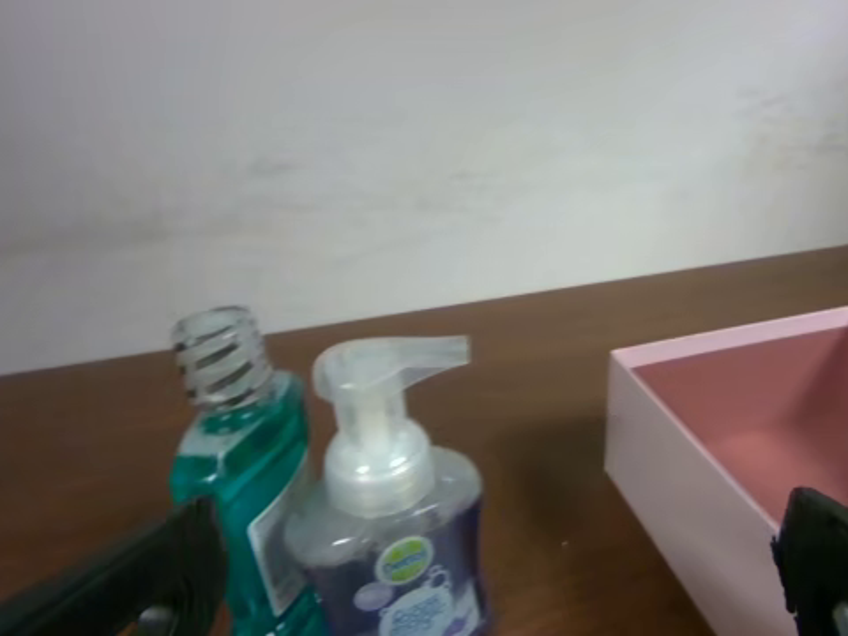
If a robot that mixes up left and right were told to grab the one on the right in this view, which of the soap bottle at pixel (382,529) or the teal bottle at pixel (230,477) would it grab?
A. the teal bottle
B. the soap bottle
A

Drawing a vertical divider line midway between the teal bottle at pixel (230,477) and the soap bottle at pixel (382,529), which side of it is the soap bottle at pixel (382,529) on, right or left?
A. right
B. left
A

